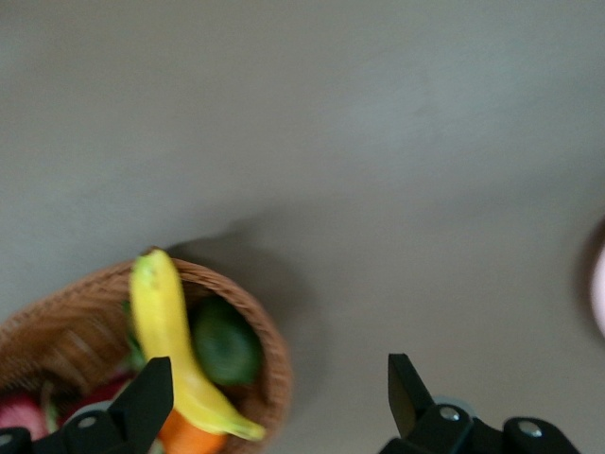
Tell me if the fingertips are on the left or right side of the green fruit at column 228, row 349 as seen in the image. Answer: Right.
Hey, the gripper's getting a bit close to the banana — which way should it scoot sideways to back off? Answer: Right.
